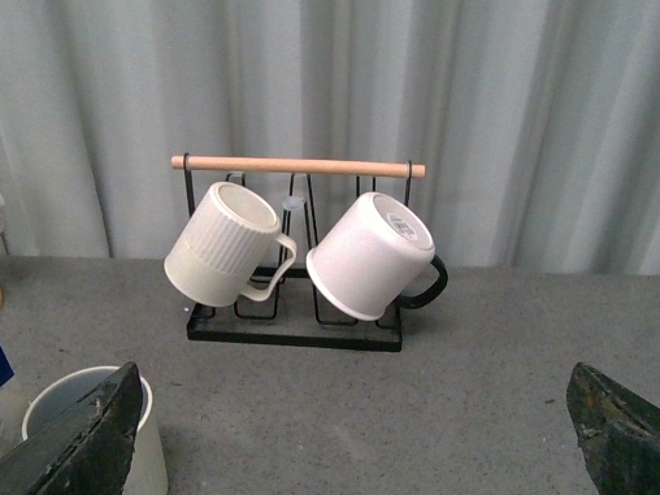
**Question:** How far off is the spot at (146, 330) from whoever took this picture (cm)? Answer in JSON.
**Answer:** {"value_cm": 55}

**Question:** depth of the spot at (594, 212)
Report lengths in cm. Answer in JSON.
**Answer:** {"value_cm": 66}

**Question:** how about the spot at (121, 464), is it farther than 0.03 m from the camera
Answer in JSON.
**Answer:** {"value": true}

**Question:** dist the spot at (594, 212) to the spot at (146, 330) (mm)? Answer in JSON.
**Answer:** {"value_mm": 558}

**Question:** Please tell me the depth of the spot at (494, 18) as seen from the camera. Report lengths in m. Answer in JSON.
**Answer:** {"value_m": 0.57}

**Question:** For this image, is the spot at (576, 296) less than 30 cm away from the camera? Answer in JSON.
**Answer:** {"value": false}

